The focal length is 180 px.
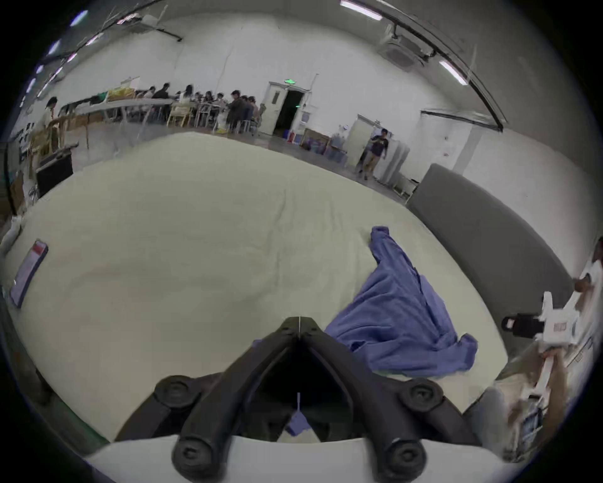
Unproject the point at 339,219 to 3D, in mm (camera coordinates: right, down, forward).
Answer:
(143, -88, 662)

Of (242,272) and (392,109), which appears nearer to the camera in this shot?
(242,272)

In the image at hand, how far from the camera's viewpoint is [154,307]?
7.67 inches

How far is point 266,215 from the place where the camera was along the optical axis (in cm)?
49.7

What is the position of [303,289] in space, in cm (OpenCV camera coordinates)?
(0.5, 9.2, 34.0)

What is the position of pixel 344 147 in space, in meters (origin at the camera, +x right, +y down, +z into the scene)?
(1.697, -3.774, 6.355)

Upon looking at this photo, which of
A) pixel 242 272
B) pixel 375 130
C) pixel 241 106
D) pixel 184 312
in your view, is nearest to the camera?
pixel 184 312

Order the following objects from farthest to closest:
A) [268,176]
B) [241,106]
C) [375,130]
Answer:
[375,130] → [241,106] → [268,176]

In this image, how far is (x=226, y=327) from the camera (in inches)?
8.89

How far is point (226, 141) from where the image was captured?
3.652ft

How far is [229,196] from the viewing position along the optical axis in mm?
512

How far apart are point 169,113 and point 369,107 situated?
6.886 metres

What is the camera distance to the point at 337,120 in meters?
5.709

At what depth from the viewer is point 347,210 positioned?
2.526 ft

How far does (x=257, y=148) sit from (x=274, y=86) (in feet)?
20.618

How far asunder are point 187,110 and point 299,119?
3901 millimetres

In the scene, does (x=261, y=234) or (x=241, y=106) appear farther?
(x=241, y=106)

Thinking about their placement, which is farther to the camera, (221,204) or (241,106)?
(241,106)

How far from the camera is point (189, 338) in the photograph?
0.619 feet

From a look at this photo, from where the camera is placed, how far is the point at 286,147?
16.472 ft

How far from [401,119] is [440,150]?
2.512m

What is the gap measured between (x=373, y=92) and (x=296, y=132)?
351.9 centimetres

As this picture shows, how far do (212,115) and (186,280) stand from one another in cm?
550.0
